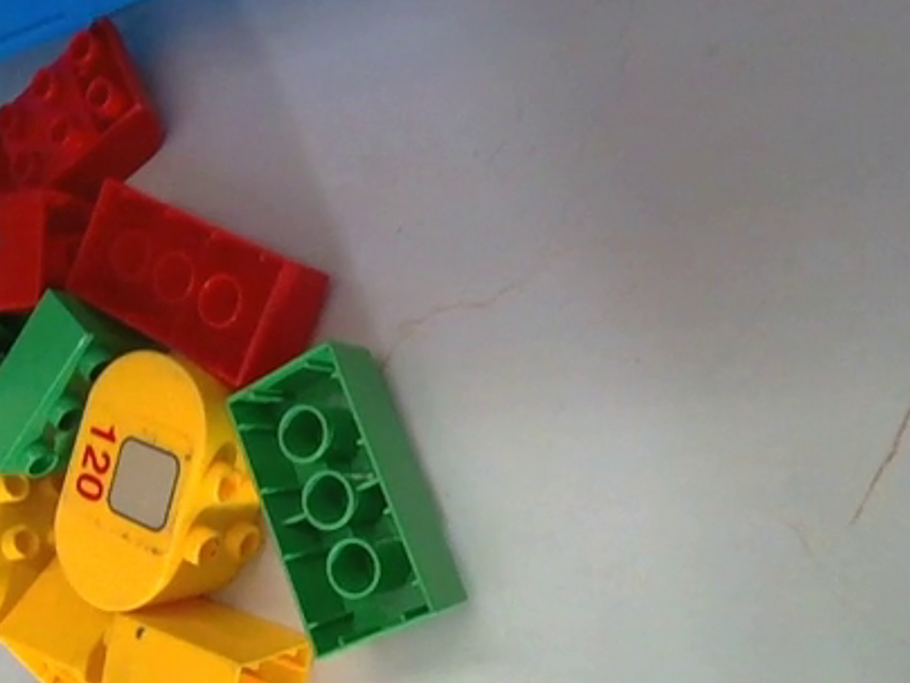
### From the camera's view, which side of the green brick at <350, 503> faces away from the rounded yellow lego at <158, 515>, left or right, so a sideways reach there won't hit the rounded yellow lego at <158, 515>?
right

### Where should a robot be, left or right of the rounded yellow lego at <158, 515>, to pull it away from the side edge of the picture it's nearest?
right

